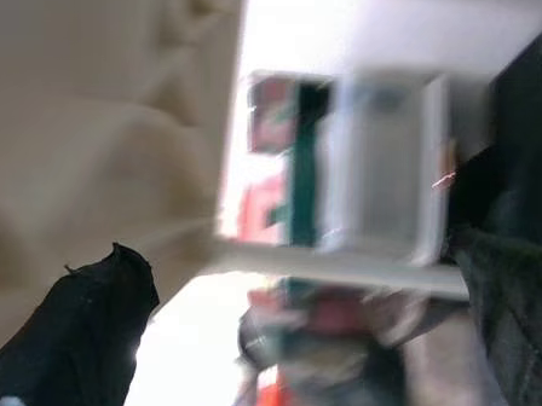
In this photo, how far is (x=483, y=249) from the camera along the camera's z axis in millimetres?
94

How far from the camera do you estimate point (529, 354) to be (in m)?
0.077

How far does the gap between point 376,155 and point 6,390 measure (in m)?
0.791

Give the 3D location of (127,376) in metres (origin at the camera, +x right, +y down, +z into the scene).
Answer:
(-0.025, 0.031, 0.088)

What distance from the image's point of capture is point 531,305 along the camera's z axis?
0.077 m

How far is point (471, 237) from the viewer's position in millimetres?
101

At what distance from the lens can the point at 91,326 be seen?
0.243 feet

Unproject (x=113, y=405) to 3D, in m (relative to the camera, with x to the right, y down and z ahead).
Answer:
(-0.026, 0.033, 0.081)

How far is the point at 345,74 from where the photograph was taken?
90.7 centimetres

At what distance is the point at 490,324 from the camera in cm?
9.1

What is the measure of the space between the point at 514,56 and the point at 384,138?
0.802 feet

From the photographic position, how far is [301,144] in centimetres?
88.9

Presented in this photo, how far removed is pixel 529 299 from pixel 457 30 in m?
0.788

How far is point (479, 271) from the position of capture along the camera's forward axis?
9.6 centimetres

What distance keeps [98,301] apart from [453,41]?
83.0 cm

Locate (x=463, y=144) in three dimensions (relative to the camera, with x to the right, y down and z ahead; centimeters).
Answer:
(32.2, -9.8, 82.9)

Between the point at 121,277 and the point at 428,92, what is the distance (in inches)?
32.58
